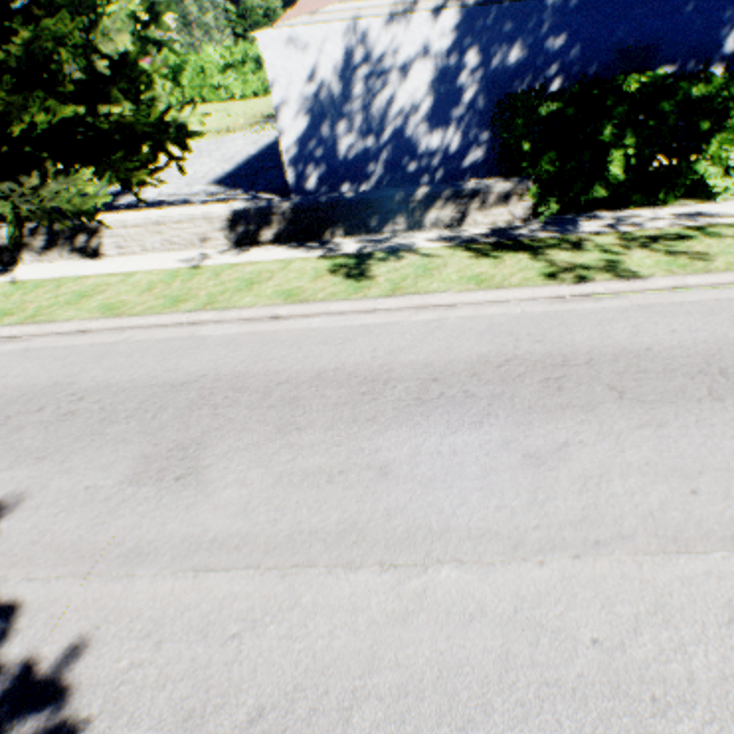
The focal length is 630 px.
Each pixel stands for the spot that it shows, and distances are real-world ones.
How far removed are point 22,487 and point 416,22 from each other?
10923 mm

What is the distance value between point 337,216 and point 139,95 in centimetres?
512

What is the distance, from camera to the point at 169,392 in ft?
23.8

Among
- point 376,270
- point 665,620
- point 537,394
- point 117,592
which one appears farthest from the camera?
point 376,270

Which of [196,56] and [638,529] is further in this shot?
[196,56]

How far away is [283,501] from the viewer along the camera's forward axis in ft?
17.5

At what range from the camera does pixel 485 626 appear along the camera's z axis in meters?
3.99

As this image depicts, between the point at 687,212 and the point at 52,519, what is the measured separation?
9699mm

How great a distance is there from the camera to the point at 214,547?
501 centimetres

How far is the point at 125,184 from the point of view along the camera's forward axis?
13.3 meters

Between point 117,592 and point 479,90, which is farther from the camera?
point 479,90

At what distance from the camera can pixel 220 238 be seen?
1139 centimetres

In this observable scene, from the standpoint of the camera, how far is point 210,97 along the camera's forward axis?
38318 mm

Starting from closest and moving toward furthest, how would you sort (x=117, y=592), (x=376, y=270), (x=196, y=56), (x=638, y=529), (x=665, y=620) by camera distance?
1. (x=665, y=620)
2. (x=638, y=529)
3. (x=117, y=592)
4. (x=376, y=270)
5. (x=196, y=56)

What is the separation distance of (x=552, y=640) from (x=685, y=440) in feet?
7.55

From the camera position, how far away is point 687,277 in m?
7.67

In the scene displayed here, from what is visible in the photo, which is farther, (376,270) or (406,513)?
(376,270)

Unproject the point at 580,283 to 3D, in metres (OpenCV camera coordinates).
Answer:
(2.80, -1.10, 7.97)

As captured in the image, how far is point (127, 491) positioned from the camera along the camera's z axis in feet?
19.0

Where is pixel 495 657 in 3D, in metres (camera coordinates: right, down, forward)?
(0.77, 1.70, 3.80)

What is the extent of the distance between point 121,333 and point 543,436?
6.07 m

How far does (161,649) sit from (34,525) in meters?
2.00

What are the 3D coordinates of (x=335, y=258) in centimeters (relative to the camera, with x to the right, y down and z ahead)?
(-48, -178, 1016)
